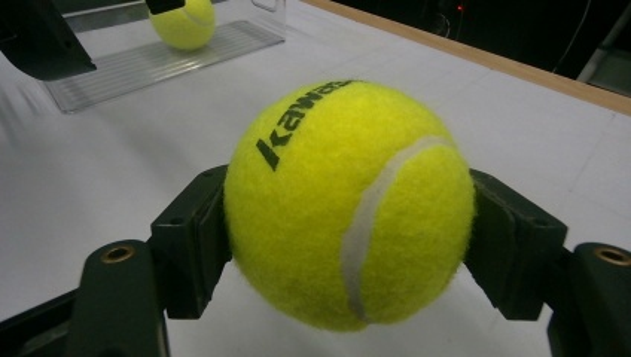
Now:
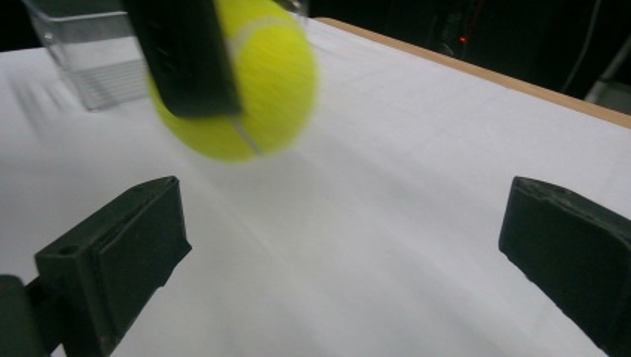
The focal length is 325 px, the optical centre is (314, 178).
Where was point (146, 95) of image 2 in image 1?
[124, 93]
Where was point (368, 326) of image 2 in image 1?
hidden
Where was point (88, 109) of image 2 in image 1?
[63, 111]
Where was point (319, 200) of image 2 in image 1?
hidden
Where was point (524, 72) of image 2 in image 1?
[522, 41]
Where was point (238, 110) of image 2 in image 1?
moved
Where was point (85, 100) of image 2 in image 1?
[60, 102]
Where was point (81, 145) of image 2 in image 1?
[57, 150]
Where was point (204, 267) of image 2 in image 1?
hidden
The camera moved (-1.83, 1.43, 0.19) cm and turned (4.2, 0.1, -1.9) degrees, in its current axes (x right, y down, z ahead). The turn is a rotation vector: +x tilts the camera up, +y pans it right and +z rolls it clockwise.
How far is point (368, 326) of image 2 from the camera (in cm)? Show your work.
Same point in image 1: hidden, so can't triangulate
Estimated depth: about 14.4 cm
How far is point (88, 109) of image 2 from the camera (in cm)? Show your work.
Same point in image 1: (63, 111)
Lens distortion: small
Corrected for the turn = (63, 111) rotated by (-4.2, -0.1, 1.9) degrees = (67, 127)
Parallax in x = 67 - 88 = -21 px
Pixels from centre = 67 - 314 = -247 px
Depth = (focal length * move right - pixels from centre * move ahead) / parallax = (325 * (-1.83) - (-247) * 0.19) / (-21) = (-594.75 - (-46.93)) / (-21) = -547.82 / (-21) = 26.1 cm
